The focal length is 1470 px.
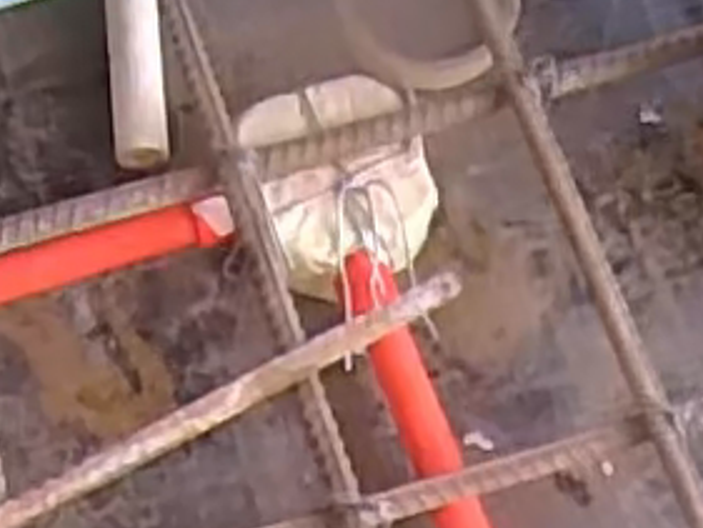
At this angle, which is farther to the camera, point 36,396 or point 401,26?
point 401,26

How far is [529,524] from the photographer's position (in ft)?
2.18

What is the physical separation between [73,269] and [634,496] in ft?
0.88

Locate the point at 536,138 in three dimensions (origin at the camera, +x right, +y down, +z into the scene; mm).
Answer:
(81, -55, 655)

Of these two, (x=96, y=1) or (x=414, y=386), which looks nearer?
(x=414, y=386)

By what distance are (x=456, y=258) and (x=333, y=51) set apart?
12.2 cm

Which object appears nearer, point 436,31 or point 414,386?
point 414,386

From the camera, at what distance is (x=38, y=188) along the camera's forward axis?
70.7cm

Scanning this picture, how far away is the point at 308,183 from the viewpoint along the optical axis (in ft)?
2.16

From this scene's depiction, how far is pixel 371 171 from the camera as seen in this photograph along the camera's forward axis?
2.174 feet

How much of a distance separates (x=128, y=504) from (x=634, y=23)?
0.35 metres

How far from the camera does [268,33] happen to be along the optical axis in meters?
0.74

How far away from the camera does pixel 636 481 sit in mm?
671

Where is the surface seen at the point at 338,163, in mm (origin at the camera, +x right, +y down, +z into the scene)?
(-6, -45, 663)

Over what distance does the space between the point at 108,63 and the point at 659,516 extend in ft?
1.09

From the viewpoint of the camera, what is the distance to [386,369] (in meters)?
0.65

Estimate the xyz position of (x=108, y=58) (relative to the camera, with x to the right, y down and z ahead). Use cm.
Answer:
(-11.9, -10.1, 71.2)

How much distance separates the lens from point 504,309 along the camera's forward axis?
2.308 feet

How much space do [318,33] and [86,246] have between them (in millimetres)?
178

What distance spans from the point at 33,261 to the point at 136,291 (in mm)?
61

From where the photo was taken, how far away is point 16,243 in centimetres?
63.6
